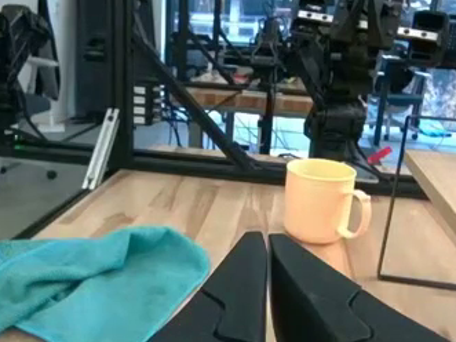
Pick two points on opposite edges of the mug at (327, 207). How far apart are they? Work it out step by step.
Real size ≈ 11.4 cm
Opposite edges: (327, 160), (327, 243)
Size in the image = 243 - 160 = 83 px
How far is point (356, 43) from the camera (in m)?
0.552
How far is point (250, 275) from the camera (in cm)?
8.1
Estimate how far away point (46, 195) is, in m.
2.888
